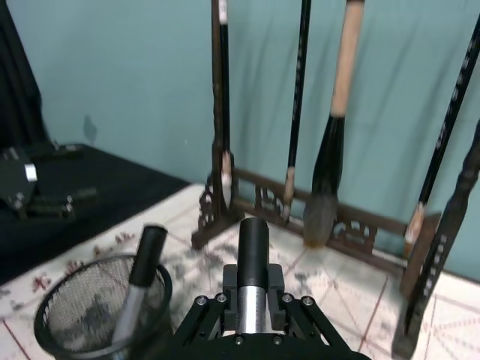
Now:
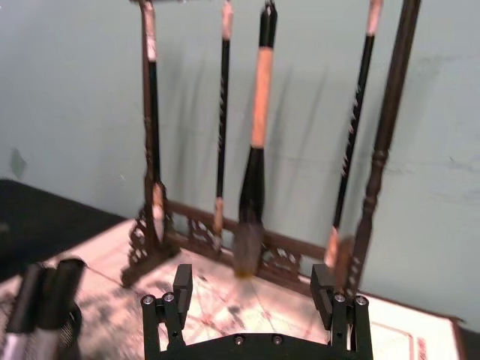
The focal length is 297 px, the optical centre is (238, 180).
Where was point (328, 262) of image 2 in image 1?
[410, 239]
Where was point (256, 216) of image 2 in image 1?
[332, 188]
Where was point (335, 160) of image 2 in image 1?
[419, 126]
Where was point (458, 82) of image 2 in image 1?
out of view
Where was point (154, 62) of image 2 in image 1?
[226, 25]
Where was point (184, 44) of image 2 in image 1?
[251, 2]
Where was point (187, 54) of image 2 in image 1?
[253, 12]
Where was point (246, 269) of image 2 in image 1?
[318, 240]
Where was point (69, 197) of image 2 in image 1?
[137, 161]
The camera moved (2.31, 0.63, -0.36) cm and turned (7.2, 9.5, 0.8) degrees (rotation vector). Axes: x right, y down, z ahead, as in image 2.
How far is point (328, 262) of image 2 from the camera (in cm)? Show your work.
In image 1: (410, 239)
Lens distortion: small
Without the rotation = (410, 239) rotated by (-7.2, -9.5, -0.8) degrees = (355, 271)
Parallax in x = 355 - 328 = 27 px
Pixels from centre = 355 - 238 = 117 px
Depth = (focal length * move right - pixels from centre * move ahead) / parallax = (297 * 2.31 - 117 * (-0.36)) / 27 = (686.07 - (-42.12)) / 27 = 728.19 / 27 = 27.0 cm
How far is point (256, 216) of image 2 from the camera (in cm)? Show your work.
In image 1: (332, 188)
Lens distortion: small
Without the rotation = (332, 188) rotated by (-7.2, -9.5, -0.8) degrees = (281, 224)
Parallax in x = 281 - 256 = 25 px
Pixels from centre = 281 - 238 = 43 px
Depth = (focal length * move right - pixels from centre * move ahead) / parallax = (297 * 2.31 - 43 * (-0.36)) / 25 = (686.07 - (-15.48)) / 25 = 701.55 / 25 = 28.1 cm
